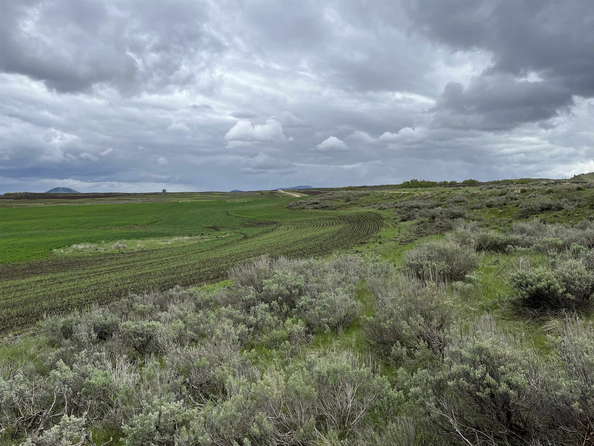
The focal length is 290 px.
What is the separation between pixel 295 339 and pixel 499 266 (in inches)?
292

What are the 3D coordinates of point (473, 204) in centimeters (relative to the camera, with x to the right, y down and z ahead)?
(1912, -196, 3097)

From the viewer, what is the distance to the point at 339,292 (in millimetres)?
7504

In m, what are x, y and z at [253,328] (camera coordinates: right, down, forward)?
(-0.97, 2.36, 6.39)

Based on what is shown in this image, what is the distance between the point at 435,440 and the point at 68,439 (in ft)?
13.4

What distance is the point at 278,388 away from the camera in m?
3.56

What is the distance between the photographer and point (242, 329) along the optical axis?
603cm

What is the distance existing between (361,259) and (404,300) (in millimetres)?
7212

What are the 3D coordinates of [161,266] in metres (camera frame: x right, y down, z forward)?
(-8.29, 2.67, 17.48)

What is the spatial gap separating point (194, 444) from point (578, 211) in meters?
25.1

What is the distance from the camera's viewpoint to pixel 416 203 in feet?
128

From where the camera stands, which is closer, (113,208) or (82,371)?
(82,371)

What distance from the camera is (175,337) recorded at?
19.6 ft

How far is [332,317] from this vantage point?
20.3 ft

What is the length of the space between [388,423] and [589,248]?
381 inches

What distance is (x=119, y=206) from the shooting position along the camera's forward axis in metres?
75.8

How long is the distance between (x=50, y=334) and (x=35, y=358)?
2.10 ft

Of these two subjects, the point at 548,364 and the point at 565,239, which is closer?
the point at 548,364

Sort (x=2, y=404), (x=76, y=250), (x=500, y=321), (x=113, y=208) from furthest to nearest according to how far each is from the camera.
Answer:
(x=113, y=208) > (x=76, y=250) > (x=500, y=321) > (x=2, y=404)

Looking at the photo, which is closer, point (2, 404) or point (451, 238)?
point (2, 404)

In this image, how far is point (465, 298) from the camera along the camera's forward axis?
269 inches

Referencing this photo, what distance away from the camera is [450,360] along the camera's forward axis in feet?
11.7

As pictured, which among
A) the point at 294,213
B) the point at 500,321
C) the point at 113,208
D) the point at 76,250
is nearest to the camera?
the point at 500,321
